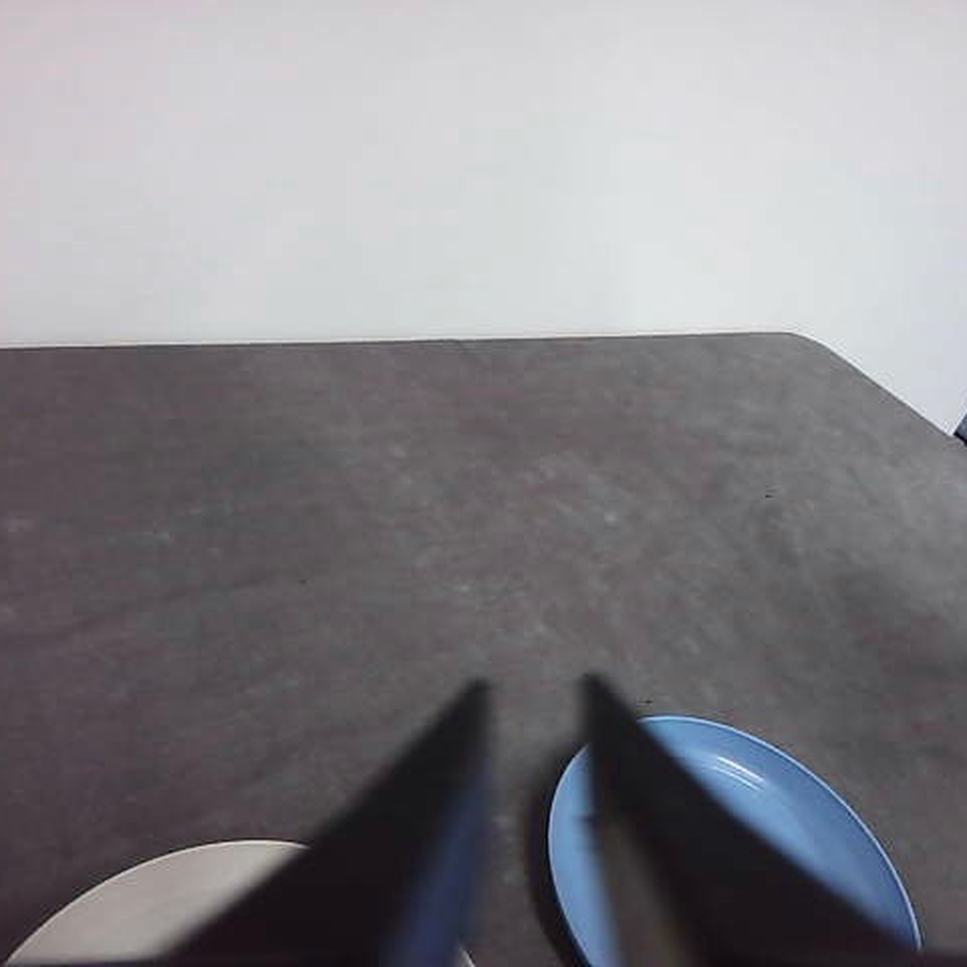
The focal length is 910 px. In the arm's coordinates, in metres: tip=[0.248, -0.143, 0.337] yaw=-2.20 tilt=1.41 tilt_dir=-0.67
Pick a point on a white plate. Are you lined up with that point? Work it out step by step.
White plate: at (184, 909)
Spot straight below the gripper: below the picture
Error right in the picture ≈ -0.080 m
Error up in the picture ≈ 0.154 m
Picture right, in the arm's axes = (cos(yaw), sin(yaw)) = (cos(-2.20), sin(-2.20)) = (-0.589, -0.808)
Picture up, in the arm's axes = (-sin(yaw), cos(yaw)) = (0.808, -0.589)
Move = error right × picture right + error up × picture up = -0.080 × (-0.589, -0.808) + 0.154 × (0.808, -0.589) = (0.172, -0.026) m
Goal = tip + move = (0.248, -0.143) + (0.172, -0.026) = (0.420, -0.169) m
Length of the move = √(0.172² + (-0.026)²) = 0.174 m
Lined up (within 0.02 m)? 0.174 ≥ 0.02, so no
